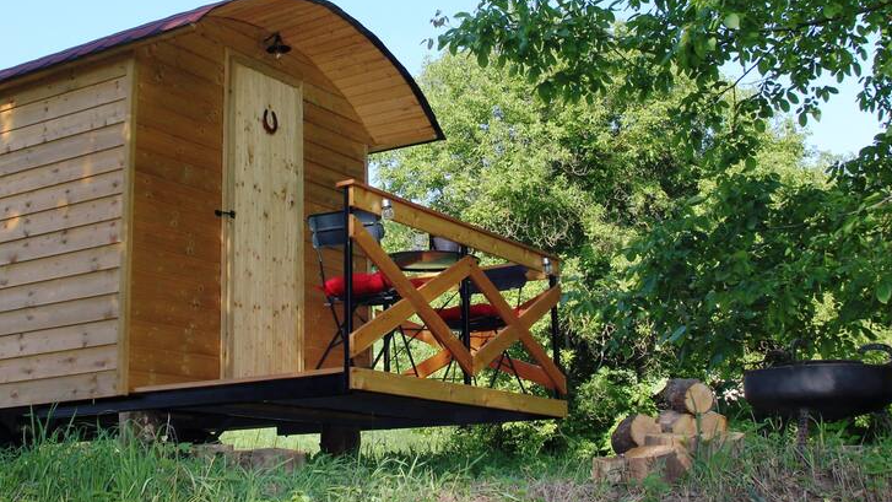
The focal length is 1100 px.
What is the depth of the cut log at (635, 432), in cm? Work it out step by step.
Edges: (610, 445), (659, 425)
True span ~ 27.5 cm
Span in pixels = sqrt((659 - 610)**2 + (445 - 425)**2) = 53 px
Depth = focal length * true span / span in pixels = 1100 * 27.5 / 53 = 570.8 cm
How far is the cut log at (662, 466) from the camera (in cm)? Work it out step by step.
Edges: (625, 464), (692, 463)
True span ~ 31.6 cm
Span in pixels = sqrt((692 - 625)**2 + (464 - 463)**2) = 67 px
Depth = focal length * true span / span in pixels = 1100 * 31.6 / 67 = 518.8 cm
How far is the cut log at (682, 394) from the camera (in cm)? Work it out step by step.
Edges: (655, 394), (714, 404)
True span ~ 31.7 cm
Span in pixels = sqrt((714 - 655)**2 + (404 - 394)**2) = 60 px
Depth = focal length * true span / span in pixels = 1100 * 31.7 / 60 = 581.2 cm
